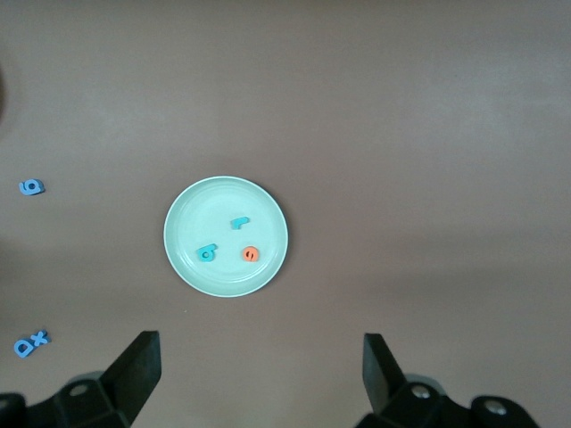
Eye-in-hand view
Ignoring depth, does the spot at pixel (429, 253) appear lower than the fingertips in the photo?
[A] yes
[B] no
B

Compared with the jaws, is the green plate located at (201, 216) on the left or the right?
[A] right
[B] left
B

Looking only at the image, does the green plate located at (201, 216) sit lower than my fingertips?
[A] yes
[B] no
B

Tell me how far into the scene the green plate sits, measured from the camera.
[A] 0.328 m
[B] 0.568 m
B

